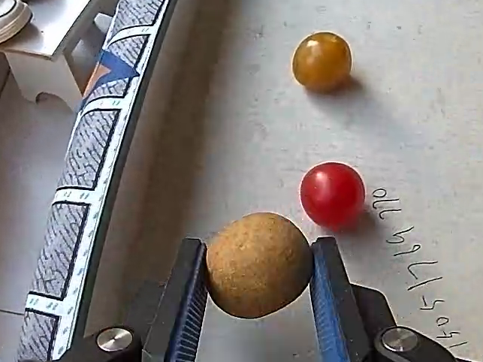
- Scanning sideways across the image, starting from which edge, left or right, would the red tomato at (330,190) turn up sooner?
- Right
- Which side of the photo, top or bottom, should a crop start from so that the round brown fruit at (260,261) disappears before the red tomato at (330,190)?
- Bottom
